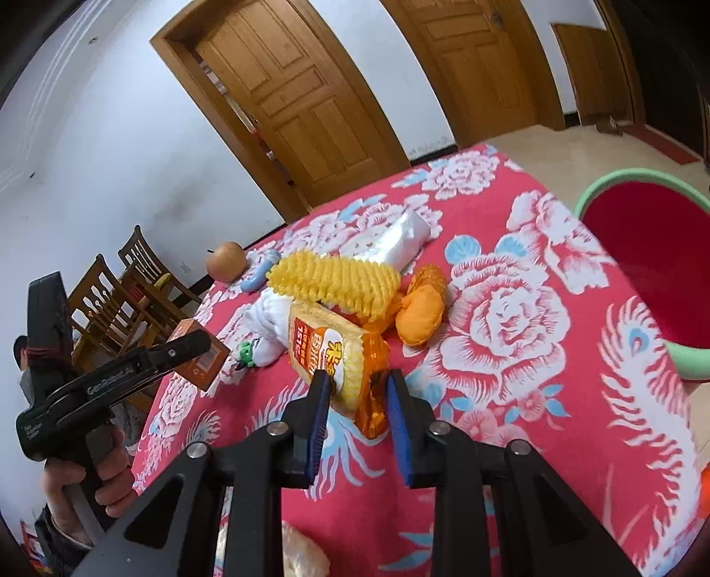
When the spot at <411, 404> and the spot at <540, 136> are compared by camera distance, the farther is the spot at <540, 136>.
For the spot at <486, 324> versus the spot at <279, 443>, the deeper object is the spot at <486, 324>.
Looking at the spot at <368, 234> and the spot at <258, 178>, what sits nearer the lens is the spot at <368, 234>.
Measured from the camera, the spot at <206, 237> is 195.3 cm away.
